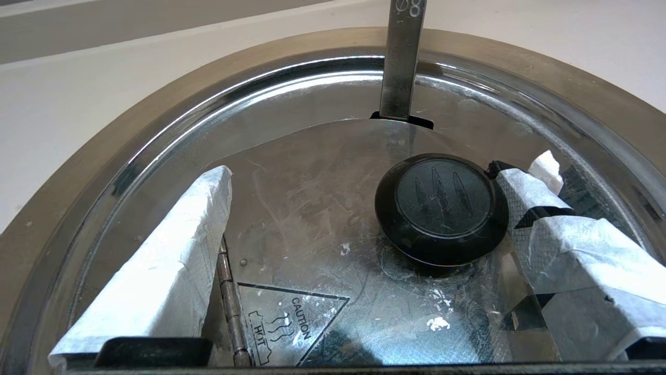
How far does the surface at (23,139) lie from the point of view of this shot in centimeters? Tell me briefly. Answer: Depth: 18.6 cm.
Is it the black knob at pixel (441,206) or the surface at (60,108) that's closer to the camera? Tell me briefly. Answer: The black knob at pixel (441,206), it seems.
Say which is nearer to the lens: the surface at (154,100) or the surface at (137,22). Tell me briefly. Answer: The surface at (154,100) is nearer.
